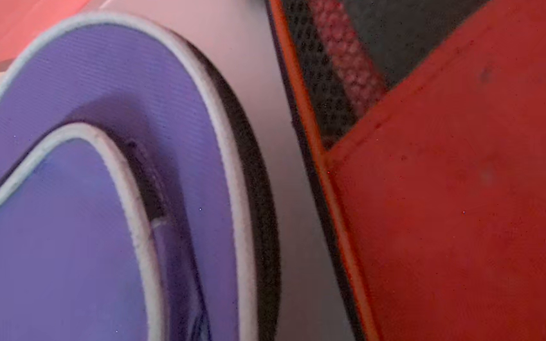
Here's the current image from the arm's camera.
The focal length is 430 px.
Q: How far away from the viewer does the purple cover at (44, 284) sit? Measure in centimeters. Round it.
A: 15 cm.
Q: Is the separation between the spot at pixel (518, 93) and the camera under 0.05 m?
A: No.
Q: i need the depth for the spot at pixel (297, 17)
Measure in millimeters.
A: 120 mm.
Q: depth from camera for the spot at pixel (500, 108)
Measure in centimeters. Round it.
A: 8 cm.
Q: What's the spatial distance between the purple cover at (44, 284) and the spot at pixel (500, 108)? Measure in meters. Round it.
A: 0.15 m.
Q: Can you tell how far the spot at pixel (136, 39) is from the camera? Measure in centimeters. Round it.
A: 13 cm.
